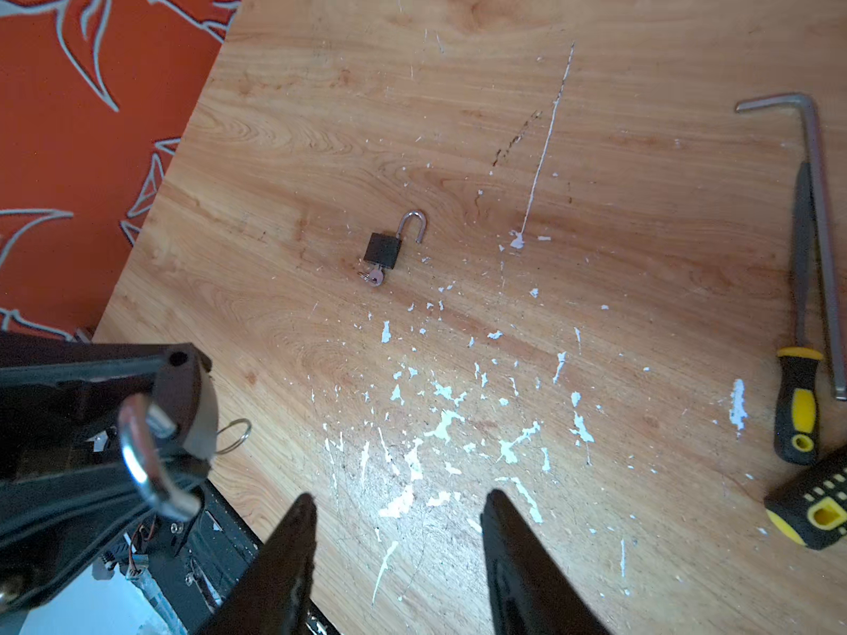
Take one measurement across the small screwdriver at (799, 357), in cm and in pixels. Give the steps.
Real size ~ 17.6 cm
Opposite edges: (796, 463), (807, 162)
Size in the image = sqrt((807 - 796)**2 + (463 - 162)**2) = 301 px
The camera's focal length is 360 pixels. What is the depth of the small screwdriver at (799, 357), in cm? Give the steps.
Depth = focal length * real size / size in the image = 360 * 17.6 / 301 = 21.0 cm
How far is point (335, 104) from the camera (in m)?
0.43
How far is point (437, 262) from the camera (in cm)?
33.2
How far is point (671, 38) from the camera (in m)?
0.28
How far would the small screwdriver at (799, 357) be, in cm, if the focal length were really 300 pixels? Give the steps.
Depth = focal length * real size / size in the image = 300 * 17.6 / 301 = 17.5 cm
